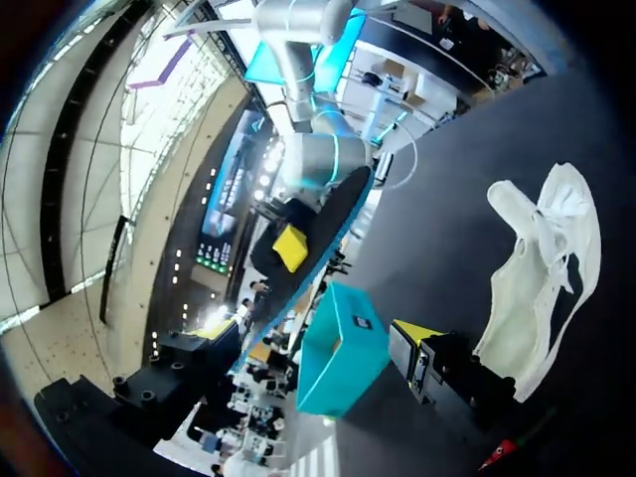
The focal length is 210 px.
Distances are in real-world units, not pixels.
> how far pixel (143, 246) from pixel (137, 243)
242mm
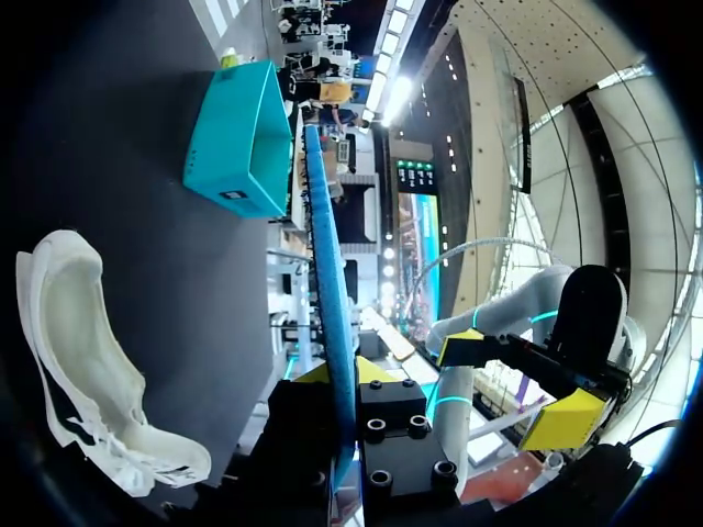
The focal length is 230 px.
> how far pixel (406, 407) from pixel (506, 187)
6563mm
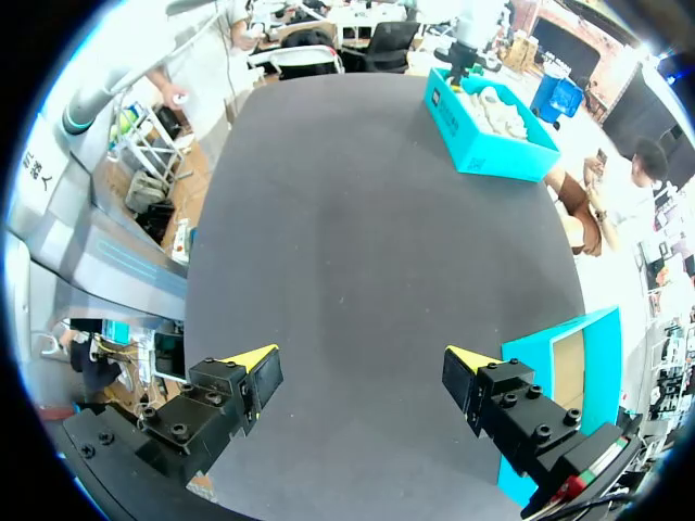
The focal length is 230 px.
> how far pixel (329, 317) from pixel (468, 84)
831mm
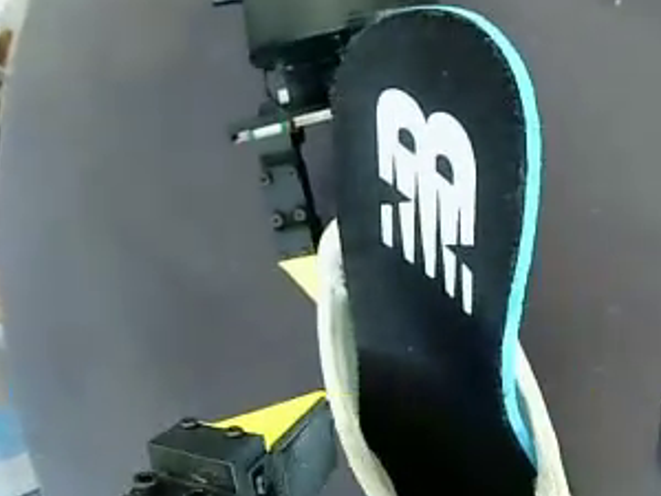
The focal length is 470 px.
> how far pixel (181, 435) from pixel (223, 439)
9mm
